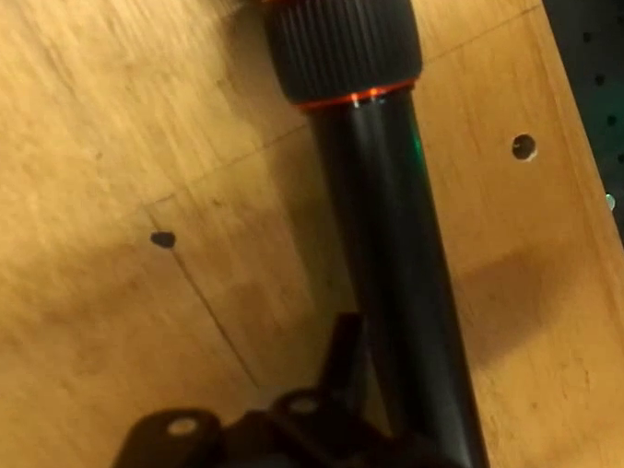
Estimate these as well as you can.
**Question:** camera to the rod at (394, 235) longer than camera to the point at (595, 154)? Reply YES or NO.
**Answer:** NO

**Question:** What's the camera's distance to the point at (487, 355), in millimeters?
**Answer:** Depth: 240 millimeters.

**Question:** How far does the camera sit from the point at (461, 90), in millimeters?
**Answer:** Roughly 217 millimeters.

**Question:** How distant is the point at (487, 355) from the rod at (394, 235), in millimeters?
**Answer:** Just about 89 millimeters.

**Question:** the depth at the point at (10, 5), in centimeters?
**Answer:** 18.4 centimeters, roughly.

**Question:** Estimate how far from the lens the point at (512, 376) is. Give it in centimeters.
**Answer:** It's roughly 24.4 centimeters from the lens.

